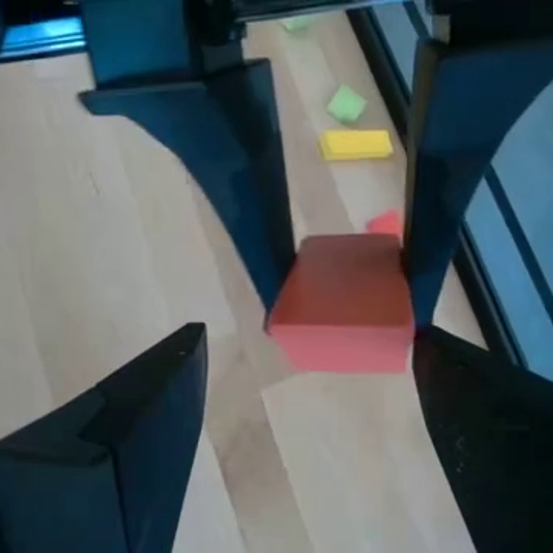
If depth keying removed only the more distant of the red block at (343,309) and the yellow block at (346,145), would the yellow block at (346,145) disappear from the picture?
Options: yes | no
yes
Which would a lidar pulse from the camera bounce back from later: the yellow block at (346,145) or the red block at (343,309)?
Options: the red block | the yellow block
the yellow block
